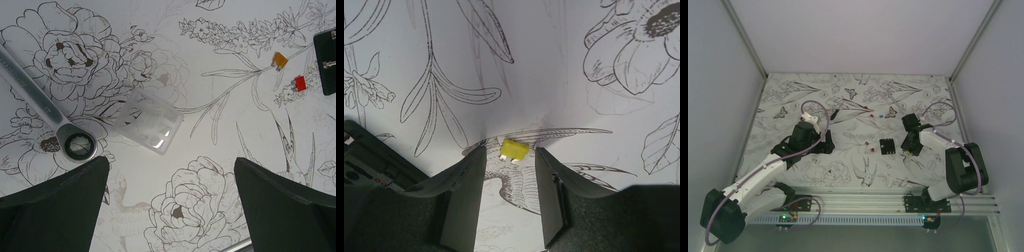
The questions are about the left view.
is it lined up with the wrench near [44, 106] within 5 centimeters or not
no
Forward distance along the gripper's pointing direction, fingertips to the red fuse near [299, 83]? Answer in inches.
approx. 6.3 inches
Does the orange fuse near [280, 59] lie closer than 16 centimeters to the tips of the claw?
no
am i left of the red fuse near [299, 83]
yes
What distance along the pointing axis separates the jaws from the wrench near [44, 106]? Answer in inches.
approx. 2.6 inches
